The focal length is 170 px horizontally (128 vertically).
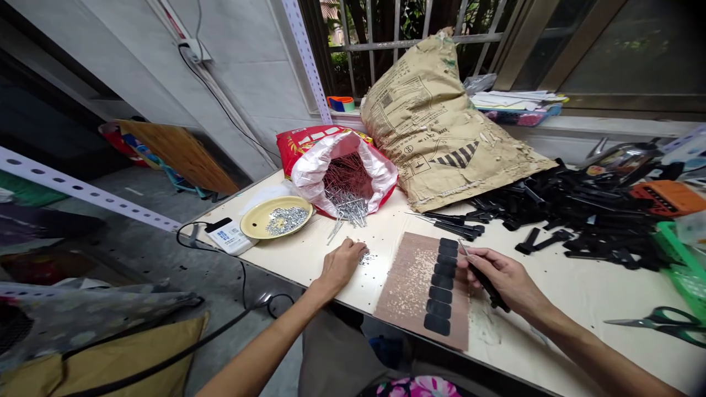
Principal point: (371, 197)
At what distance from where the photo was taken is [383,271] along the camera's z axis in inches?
14.68

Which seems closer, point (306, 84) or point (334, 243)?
point (334, 243)

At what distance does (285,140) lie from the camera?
66.0cm

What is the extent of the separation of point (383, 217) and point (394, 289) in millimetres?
229

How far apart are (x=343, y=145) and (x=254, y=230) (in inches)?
14.66

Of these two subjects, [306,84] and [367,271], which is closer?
[367,271]

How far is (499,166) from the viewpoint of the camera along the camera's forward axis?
45.2 centimetres

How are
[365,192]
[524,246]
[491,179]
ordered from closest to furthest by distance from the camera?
[524,246] → [491,179] → [365,192]

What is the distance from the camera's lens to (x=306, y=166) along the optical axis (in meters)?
0.390

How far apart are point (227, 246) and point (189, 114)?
1069 millimetres

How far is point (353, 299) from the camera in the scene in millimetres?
334

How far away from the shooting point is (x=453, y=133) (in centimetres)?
47.1

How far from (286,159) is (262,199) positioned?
0.189 meters

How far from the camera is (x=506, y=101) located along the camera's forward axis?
1.880ft

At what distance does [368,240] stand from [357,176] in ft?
1.089

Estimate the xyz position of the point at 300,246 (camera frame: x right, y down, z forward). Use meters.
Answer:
(-0.176, 0.159, 0.431)

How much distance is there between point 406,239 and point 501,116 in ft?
2.061

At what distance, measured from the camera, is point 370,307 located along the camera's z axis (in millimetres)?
322

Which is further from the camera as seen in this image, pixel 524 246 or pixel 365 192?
pixel 365 192

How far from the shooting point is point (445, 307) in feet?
0.986

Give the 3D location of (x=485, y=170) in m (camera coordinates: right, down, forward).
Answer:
(0.297, -0.095, 0.455)

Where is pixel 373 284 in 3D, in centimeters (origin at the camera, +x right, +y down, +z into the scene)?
(0.3, 23.4, 35.2)

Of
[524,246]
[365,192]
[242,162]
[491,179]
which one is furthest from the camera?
[242,162]
